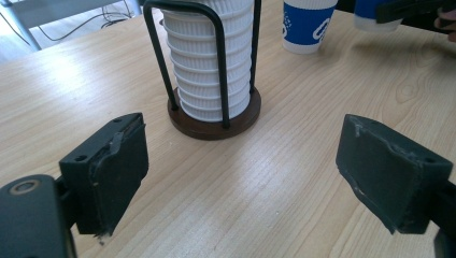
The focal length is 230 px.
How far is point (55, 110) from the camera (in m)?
0.282
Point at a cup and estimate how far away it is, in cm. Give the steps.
Pixel: (308, 13)
Edges: (283, 26), (327, 26)
Apparent size = 327 - 283 = 44 px
True size ≈ 6.1 cm
Distance from the camera = focal length * true size / apparent size = 230 * 6.1 / 44 = 31.9 cm
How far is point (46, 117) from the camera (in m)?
0.273
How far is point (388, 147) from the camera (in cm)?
6.7
